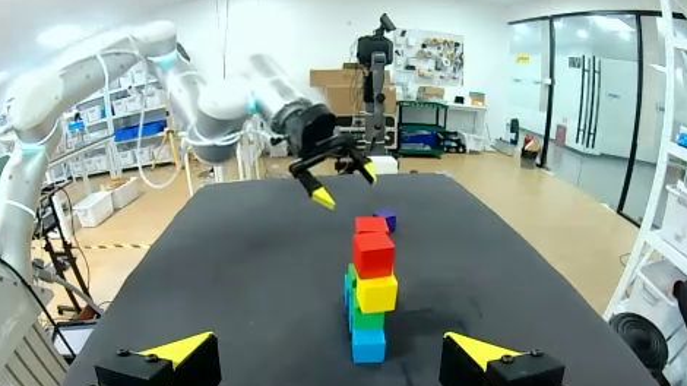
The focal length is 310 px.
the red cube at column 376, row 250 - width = 34 mm
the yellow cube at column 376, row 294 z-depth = 263 mm
